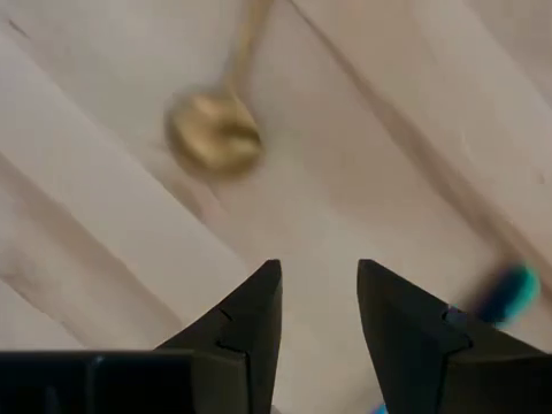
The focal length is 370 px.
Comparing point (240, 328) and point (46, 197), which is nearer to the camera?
point (240, 328)

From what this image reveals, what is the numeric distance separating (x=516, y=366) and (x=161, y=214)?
5.92 inches

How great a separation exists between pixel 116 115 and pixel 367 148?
107 millimetres

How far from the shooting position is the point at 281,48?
0.149 metres

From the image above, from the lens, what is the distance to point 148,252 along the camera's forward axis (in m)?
0.175

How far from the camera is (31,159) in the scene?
6.64 inches

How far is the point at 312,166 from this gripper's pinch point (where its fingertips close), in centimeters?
6.2

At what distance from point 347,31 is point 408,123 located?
0.144 feet

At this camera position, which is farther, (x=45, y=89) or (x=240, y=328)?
(x=45, y=89)

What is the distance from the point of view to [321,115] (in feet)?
0.504

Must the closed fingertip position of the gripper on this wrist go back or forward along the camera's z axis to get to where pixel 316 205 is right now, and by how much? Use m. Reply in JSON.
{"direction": "forward", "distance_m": 0.054}

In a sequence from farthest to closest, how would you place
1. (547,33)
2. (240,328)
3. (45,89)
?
(45,89) > (547,33) > (240,328)

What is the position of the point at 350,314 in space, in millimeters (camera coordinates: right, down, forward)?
(35, 51, 174)

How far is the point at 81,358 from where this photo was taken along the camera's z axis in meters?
0.035

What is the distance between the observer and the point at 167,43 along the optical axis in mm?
152

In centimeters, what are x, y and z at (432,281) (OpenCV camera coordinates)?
(7.2, 3.4, 16.7)

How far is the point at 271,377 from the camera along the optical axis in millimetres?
86

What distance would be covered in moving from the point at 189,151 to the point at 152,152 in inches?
0.68

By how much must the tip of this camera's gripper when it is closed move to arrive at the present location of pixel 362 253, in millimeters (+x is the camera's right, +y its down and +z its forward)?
(25, 2, 58)

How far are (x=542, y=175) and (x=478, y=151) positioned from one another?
0.029 m

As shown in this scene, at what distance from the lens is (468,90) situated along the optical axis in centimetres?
14.7

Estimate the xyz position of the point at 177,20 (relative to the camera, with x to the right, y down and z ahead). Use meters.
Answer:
(-0.039, -0.074, 0.150)

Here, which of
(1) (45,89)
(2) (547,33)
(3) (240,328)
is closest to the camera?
(3) (240,328)

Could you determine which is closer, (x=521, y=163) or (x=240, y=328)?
(x=240, y=328)

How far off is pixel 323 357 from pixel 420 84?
0.433ft

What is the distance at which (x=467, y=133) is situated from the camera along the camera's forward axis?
0.494 feet

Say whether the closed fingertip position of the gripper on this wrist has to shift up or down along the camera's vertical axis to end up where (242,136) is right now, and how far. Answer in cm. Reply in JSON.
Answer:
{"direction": "up", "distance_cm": 4.8}
